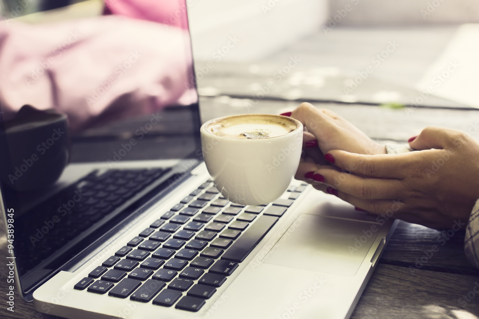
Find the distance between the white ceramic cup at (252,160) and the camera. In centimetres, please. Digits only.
53.7
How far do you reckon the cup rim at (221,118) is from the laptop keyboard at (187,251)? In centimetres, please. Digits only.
13.0
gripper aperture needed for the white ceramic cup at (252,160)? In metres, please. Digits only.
0.077
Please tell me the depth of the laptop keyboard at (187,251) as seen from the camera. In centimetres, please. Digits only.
54.5
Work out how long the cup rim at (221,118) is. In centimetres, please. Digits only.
8.8
